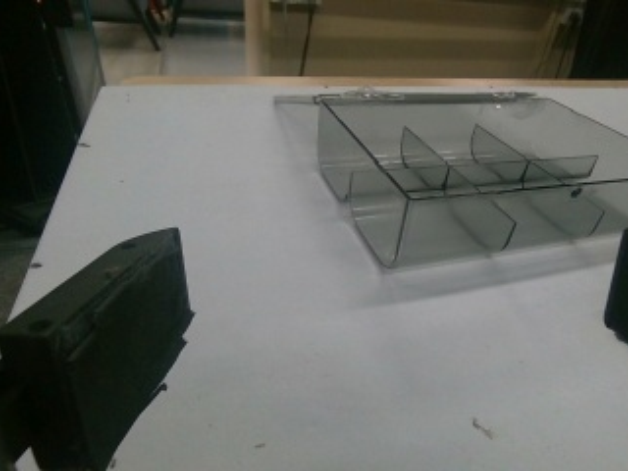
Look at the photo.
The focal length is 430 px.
### Give me the range from the camera to the surface at 16,63. (Unit: cm) Just the number.
124.3

### How far from the surface at 2,152 is the surface at 67,212 (cm)? Just the number.
135.9

### Tell me the distance from the viewpoint to the surface at 517,358. (Unit: cm) Just the number.
16.2

### Give the depth of the surface at 122,65 relative to the camera. (Unit: cm) Just the number.
287.5

